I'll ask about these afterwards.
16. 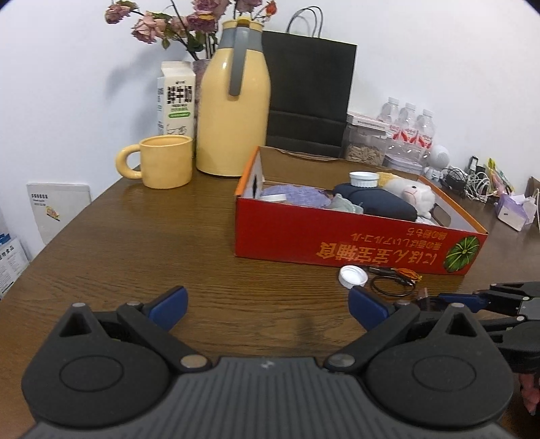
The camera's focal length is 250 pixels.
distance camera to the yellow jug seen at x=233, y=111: 412 millimeters.
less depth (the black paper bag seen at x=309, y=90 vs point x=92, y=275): Point x=92, y=275.
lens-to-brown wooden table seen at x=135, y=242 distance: 270 millimeters.
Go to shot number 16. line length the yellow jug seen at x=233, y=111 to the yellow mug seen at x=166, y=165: 151 millimeters.
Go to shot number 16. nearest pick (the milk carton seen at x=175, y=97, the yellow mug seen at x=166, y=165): The yellow mug.
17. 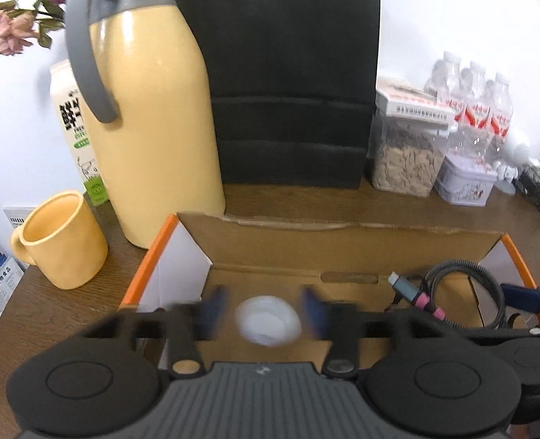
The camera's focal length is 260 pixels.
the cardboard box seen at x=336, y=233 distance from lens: 214 millimeters.
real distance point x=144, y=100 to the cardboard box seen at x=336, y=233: 194 millimeters.
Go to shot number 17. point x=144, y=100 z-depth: 182 millimeters.
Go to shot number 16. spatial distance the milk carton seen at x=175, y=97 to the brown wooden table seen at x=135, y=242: 362 millimeters.
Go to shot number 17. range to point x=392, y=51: 333 millimeters.
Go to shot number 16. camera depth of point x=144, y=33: 340 millimeters.
